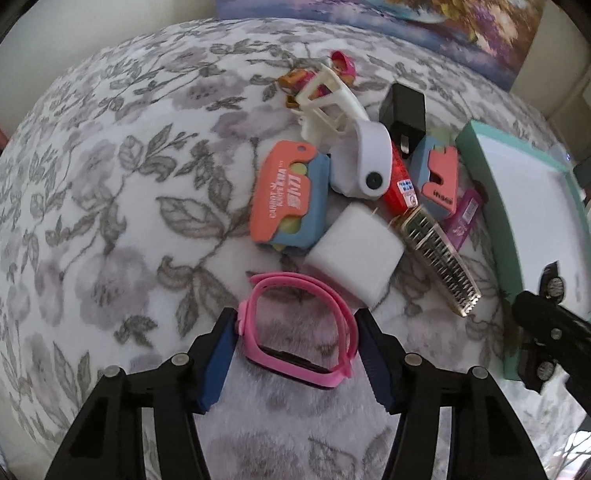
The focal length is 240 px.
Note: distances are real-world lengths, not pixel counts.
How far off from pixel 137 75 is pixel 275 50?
0.625ft

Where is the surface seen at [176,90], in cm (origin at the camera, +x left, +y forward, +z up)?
(12.6, 19.8, 16.1)

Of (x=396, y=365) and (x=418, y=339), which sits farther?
(x=418, y=339)

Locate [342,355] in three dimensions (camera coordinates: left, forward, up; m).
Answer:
(-0.022, 0.103, -0.055)

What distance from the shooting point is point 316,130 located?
164mm

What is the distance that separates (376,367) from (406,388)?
18 mm

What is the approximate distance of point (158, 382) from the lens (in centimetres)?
5.9

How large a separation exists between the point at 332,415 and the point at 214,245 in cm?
12.6

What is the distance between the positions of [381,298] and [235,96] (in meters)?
0.210

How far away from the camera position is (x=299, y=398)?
0.378 feet

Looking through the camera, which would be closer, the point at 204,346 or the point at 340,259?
the point at 204,346

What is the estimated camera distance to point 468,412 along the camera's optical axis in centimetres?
4.6

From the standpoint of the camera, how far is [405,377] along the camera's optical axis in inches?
2.68

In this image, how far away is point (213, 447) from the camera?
0.325ft

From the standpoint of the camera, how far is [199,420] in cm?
10.5

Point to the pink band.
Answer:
[299,331]

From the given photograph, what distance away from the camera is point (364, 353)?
0.097 metres
